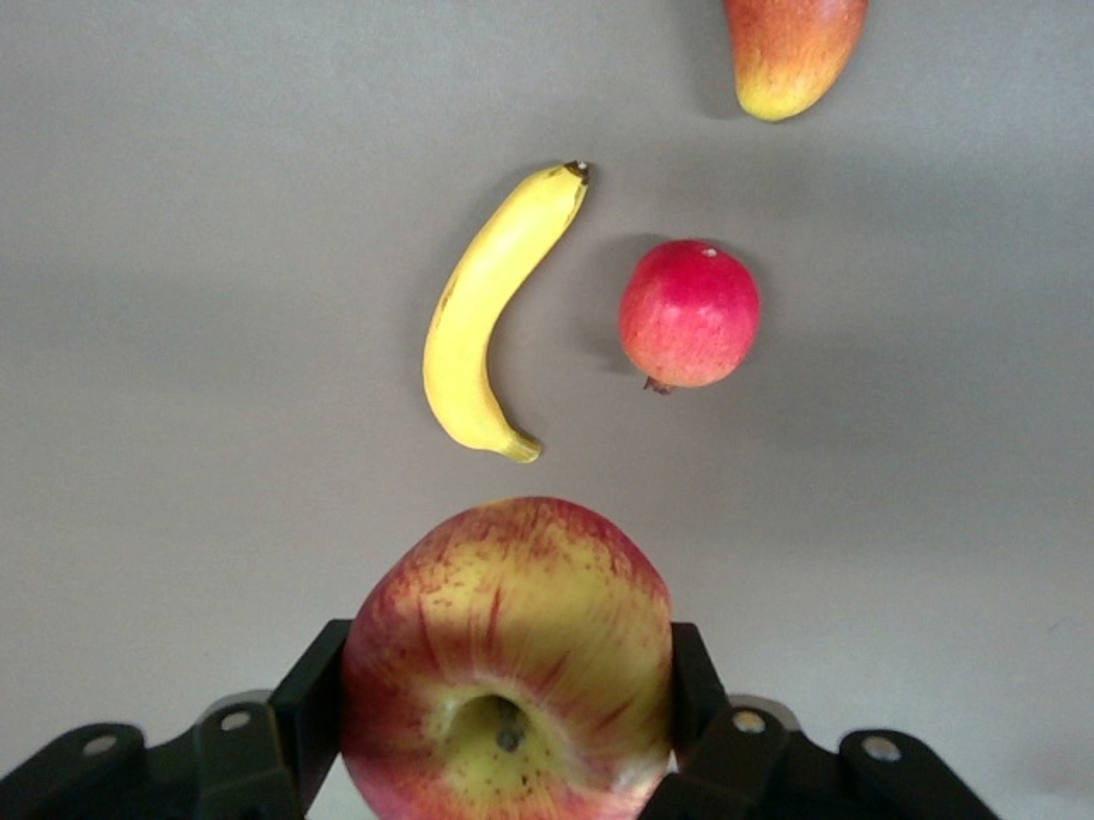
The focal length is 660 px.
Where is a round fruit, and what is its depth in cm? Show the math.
Pixel: (689, 306)
Endpoints: (675, 242), (702, 384)
Span in the image = √((702 − 675)² + (384 − 242)²) = 145 px
Real span ≈ 7.8 cm
Depth = focal length × real span / span in the image = 660 × 7.8 / 145 = 35.5 cm
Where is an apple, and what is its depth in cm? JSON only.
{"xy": [506, 656], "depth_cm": 11.8}
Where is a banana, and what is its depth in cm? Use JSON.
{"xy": [534, 217], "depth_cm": 35.4}
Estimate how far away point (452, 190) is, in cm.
38.3
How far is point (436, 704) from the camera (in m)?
0.121
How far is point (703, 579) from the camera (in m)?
0.501
